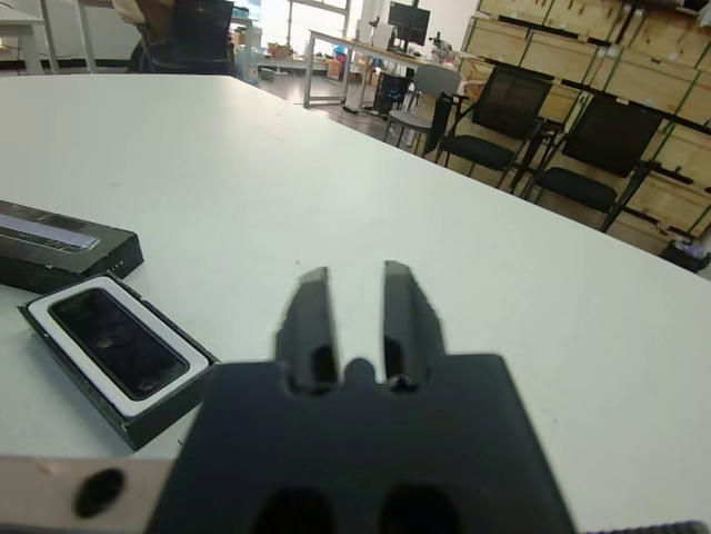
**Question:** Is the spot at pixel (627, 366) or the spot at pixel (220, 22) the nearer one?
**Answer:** The spot at pixel (627, 366)

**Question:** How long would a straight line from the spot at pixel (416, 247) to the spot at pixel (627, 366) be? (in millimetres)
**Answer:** ~211 mm

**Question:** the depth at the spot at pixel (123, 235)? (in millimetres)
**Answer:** ~226 mm

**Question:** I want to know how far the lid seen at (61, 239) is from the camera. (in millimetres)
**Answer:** ~209 mm

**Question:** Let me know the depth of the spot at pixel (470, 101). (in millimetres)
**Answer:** ~2476 mm

